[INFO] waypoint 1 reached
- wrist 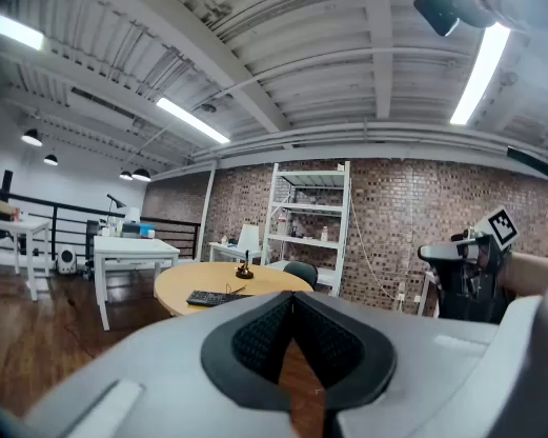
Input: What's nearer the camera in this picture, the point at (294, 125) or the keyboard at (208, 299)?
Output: the keyboard at (208, 299)
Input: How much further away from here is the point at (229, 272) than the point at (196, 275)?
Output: 0.17 meters
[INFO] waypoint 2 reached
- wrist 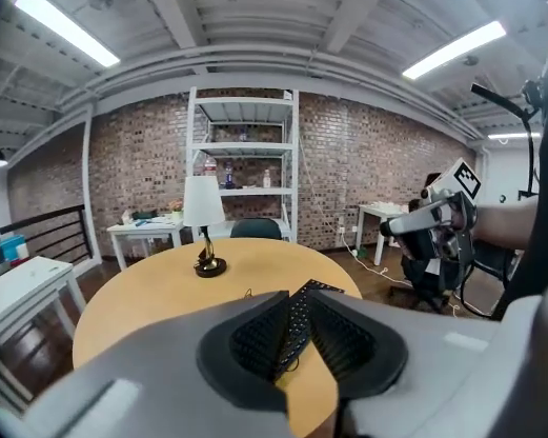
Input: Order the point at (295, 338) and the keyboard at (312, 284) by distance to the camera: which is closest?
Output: the point at (295, 338)
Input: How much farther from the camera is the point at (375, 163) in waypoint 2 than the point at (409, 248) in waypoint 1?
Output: 0.39 meters
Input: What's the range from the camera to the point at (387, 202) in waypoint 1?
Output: 1.88 meters
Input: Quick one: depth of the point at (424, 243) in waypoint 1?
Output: 1.55 meters
